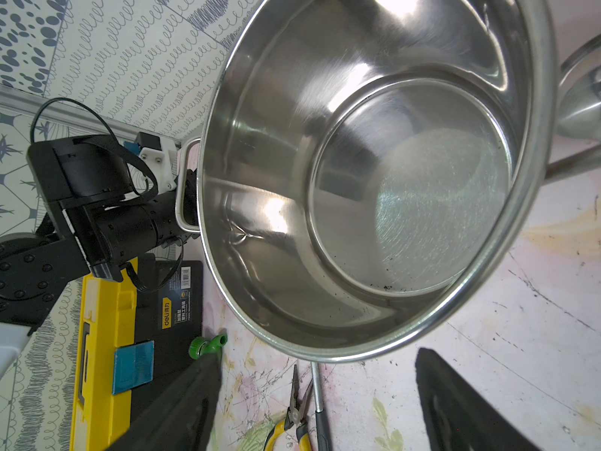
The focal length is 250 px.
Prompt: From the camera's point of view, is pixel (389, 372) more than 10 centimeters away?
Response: Yes

